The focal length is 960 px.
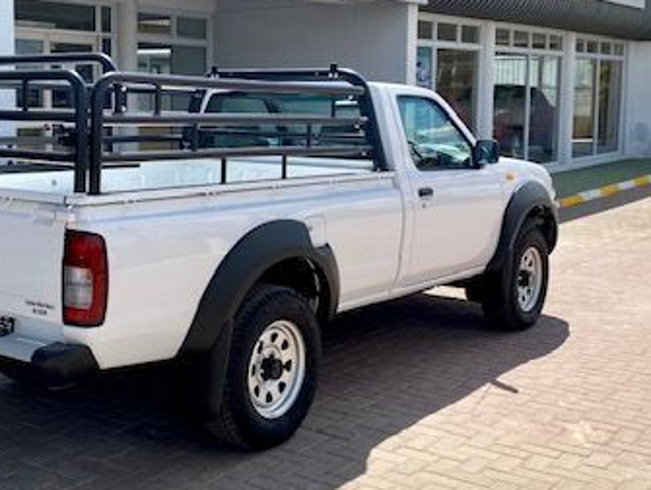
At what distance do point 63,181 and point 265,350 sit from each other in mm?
1575

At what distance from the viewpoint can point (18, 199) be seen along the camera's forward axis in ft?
12.9

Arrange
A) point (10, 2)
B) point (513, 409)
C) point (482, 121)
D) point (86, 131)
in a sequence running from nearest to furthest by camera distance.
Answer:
point (86, 131), point (513, 409), point (10, 2), point (482, 121)

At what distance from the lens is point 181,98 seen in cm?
1069

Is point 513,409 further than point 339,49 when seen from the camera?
No

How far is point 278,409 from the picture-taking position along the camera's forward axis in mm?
4925

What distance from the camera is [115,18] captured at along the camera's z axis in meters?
11.9

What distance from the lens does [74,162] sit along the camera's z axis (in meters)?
3.85

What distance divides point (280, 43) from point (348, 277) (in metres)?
9.20

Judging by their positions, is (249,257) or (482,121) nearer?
(249,257)

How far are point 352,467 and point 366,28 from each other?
974cm

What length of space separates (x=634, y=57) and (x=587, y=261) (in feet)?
48.7

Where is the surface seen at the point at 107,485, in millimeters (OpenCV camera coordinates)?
(-997, 1099, 4359)

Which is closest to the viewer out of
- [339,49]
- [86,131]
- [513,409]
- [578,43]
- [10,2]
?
[86,131]

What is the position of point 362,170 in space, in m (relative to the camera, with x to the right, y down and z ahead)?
(0.22, -0.46, 5.84)

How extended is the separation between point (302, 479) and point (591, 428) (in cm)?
174

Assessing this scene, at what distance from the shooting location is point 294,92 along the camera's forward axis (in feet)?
16.7

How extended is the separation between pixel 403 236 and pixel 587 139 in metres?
17.5

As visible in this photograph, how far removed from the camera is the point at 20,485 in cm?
434

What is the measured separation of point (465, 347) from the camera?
22.8 ft

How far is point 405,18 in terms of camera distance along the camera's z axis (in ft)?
43.2

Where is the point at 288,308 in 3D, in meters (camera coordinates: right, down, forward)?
(-0.19, 0.31, 4.80)

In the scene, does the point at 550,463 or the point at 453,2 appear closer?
the point at 550,463
